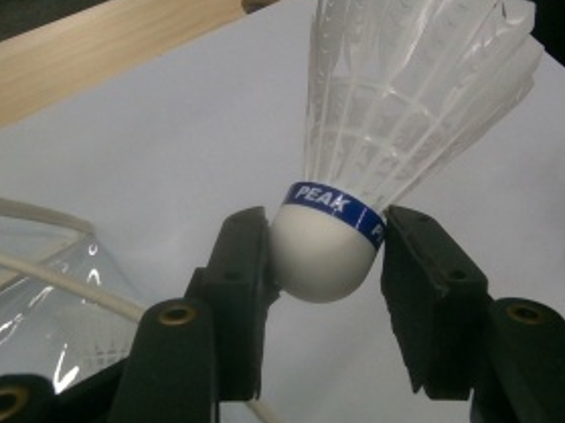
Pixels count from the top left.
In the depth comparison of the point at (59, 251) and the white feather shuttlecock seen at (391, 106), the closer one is the white feather shuttlecock seen at (391, 106).
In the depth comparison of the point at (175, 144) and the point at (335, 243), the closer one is the point at (335, 243).
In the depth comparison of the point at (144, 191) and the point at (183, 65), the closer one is the point at (144, 191).
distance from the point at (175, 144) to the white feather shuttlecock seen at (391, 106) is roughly 30.3 centimeters
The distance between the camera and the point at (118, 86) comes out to 38.5 centimeters.
